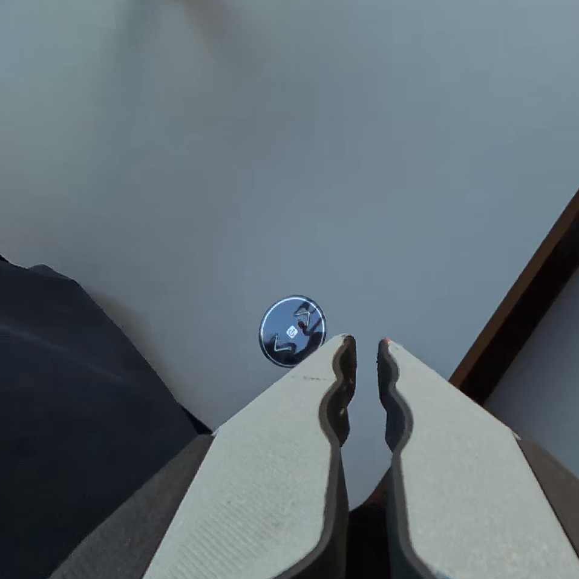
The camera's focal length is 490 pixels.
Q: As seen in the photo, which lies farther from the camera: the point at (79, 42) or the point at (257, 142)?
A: The point at (79, 42)
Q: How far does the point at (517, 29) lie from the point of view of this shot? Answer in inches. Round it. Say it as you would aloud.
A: Nine inches
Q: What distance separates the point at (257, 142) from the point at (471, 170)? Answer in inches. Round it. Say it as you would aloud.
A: Four inches
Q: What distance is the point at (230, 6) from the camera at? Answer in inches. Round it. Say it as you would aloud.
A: Twelve inches
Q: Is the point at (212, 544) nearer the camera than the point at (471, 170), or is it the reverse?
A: The point at (212, 544)
